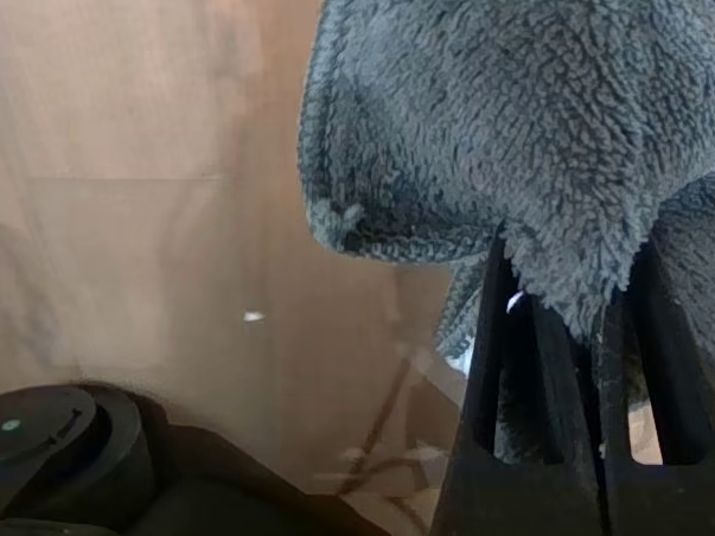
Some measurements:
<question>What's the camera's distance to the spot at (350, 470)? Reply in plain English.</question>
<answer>Close to 572 millimeters.</answer>
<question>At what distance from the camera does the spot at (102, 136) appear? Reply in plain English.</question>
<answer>Around 496 millimeters.</answer>
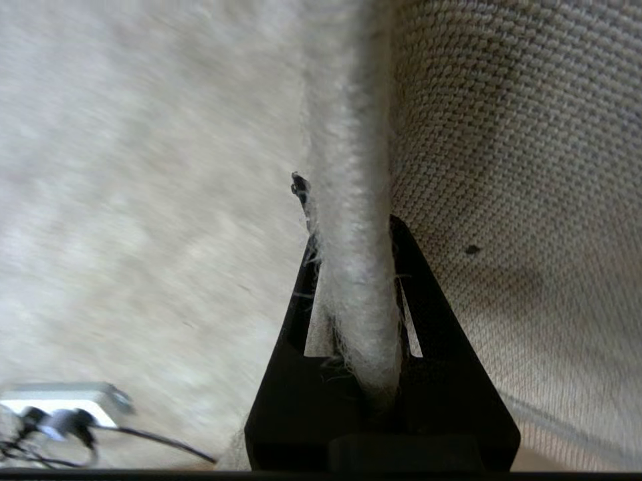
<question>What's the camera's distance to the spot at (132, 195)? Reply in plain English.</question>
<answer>Close to 376 millimeters.</answer>
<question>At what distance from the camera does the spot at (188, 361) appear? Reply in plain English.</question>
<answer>Around 500 millimeters.</answer>
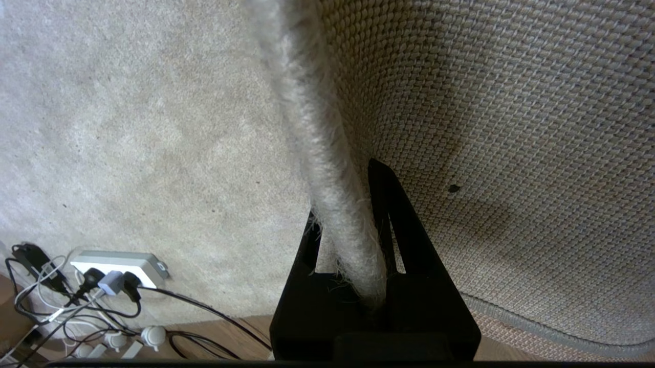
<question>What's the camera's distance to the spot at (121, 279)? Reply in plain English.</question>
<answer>Close to 567 millimeters.</answer>
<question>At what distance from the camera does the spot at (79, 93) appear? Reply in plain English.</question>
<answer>Around 386 millimeters.</answer>
